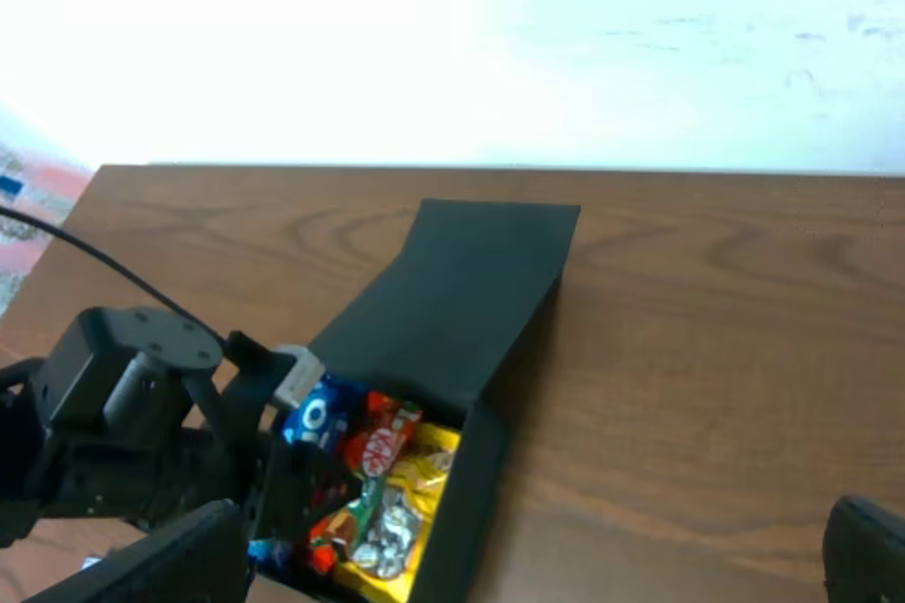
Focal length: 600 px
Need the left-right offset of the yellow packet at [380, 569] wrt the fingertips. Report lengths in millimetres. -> Left by 120 millimetres
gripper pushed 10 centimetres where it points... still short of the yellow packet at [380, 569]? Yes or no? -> Yes
